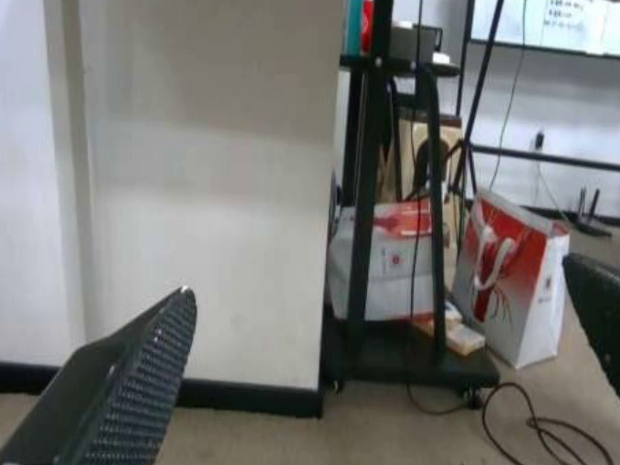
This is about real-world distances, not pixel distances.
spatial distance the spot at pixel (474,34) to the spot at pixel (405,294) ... 1.891 m
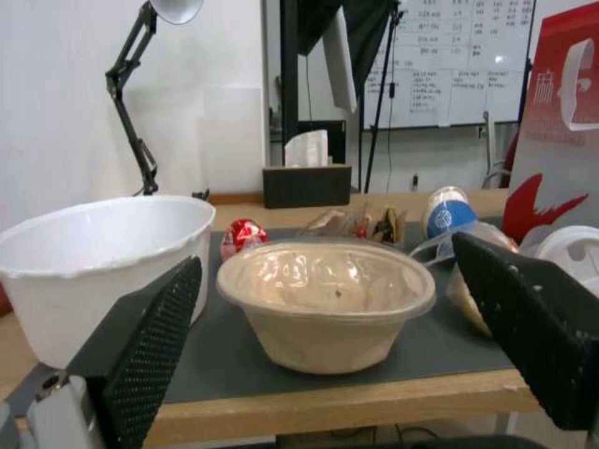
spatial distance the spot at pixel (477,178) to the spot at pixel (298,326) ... 3.469 m
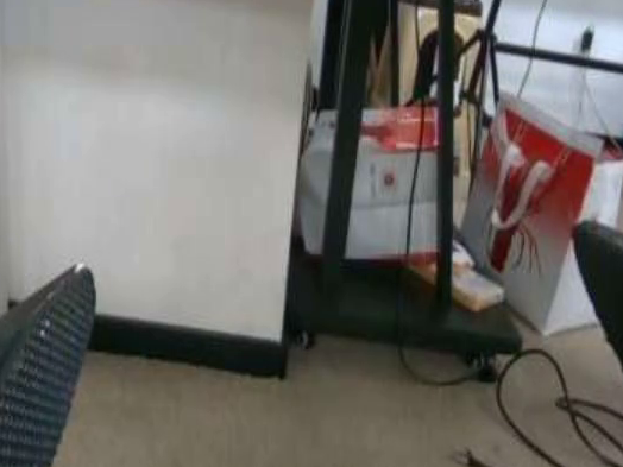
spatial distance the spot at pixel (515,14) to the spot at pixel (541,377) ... 2.121 m
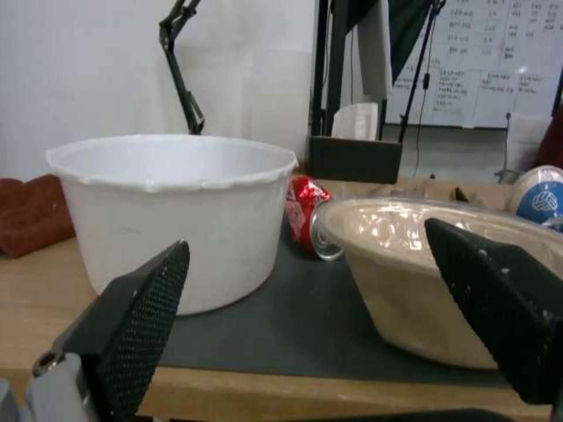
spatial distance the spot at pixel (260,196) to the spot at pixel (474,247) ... 0.158 m
